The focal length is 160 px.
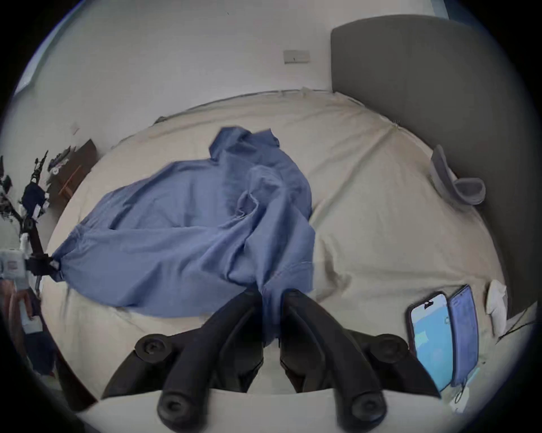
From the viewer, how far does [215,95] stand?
0.91 m

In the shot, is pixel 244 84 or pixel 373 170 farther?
pixel 244 84

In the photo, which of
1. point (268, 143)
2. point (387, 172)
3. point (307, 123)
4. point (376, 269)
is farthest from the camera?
point (307, 123)

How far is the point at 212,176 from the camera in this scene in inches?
11.81

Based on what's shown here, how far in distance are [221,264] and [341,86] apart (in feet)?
3.88

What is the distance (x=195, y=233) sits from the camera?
0.20 metres

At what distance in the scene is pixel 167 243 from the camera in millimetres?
198

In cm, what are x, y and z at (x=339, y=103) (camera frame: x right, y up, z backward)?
(32.6, 53.8, -59.6)

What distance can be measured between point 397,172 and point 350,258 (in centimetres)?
24.4

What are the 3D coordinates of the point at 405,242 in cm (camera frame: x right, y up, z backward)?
(19.6, -3.7, -17.9)

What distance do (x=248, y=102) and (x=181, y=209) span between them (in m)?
0.72

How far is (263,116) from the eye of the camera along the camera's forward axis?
51.0 centimetres

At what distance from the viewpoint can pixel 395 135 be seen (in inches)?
14.88

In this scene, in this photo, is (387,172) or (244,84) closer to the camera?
(387,172)

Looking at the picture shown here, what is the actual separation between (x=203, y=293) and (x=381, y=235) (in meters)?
0.24

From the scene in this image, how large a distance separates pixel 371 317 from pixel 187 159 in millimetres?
502

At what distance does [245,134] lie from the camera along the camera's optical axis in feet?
1.03

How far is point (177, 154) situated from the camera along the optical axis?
416mm

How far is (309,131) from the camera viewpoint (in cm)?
40.1

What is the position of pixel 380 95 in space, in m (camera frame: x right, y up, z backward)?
(0.482, 0.539, -0.462)

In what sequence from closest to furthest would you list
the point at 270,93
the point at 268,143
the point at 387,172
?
the point at 387,172 < the point at 268,143 < the point at 270,93

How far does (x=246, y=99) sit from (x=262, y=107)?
285 mm

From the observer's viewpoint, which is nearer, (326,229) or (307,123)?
(326,229)
